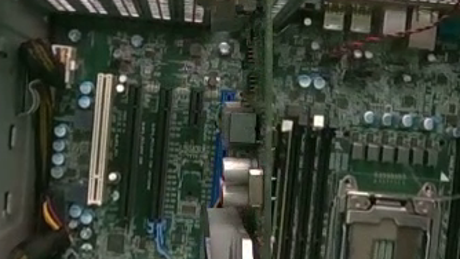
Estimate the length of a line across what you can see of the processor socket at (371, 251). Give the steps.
Physical span ≈ 7.6 cm
Edges: (328, 249), (437, 255)
Span in pixels = √((437 − 328)² + (255 − 249)²) = 109 px
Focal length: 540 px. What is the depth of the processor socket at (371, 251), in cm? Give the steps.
Distance from the camera = focal length × physical span / span in pixels = 540 × 7.6 / 109 = 37.7 cm
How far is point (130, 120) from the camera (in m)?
0.36
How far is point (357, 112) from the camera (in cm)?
36.8
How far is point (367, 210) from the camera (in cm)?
36.9
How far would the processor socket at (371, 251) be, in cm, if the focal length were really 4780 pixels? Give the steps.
Distance from the camera = focal length × physical span / span in pixels = 4780 × 7.6 / 109 = 333.3 cm
